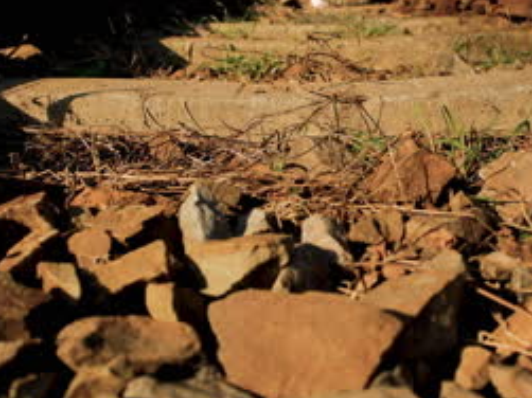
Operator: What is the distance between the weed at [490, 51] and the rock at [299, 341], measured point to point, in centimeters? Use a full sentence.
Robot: The rock at [299, 341] lies at a distance from the weed at [490, 51] of about 65 cm.
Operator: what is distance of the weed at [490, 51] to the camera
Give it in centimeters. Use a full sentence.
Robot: The weed at [490, 51] sits 88 cm from the camera.
